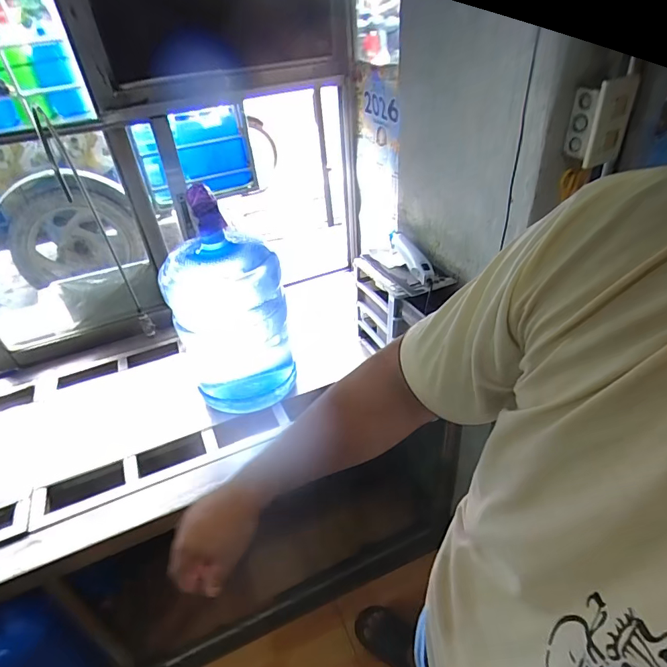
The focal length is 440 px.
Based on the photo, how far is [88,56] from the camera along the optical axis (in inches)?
42.99

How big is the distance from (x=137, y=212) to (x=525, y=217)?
1121 millimetres

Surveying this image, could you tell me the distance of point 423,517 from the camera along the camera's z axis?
1.558 m

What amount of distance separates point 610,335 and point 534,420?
0.069m

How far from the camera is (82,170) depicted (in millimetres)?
2266

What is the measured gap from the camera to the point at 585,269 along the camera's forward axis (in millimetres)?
258

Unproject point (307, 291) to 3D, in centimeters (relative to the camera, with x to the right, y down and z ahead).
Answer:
(-10.2, -16.5, 173.6)

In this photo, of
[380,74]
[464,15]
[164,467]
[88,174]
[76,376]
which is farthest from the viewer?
[88,174]

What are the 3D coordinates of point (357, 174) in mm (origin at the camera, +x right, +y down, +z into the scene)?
(82, -532, 1475)

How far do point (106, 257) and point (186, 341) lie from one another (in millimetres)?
1867

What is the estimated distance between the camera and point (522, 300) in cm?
29.2

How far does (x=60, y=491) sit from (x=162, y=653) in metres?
0.645

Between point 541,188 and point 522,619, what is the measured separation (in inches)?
27.36

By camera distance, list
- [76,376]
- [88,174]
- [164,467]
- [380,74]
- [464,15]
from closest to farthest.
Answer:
1. [464,15]
2. [164,467]
3. [380,74]
4. [76,376]
5. [88,174]

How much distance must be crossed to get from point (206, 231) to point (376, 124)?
27.35 inches

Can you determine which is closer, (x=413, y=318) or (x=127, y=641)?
(x=413, y=318)

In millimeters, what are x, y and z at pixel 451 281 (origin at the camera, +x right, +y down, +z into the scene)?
(286, -126, 1067)

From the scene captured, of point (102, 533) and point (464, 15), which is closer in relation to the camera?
point (464, 15)

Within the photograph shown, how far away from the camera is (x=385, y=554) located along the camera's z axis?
1.513 m

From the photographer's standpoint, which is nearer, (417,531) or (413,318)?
(413,318)

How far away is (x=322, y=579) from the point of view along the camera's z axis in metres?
1.460

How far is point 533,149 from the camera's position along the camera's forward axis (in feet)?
2.432

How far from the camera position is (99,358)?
139.4 cm
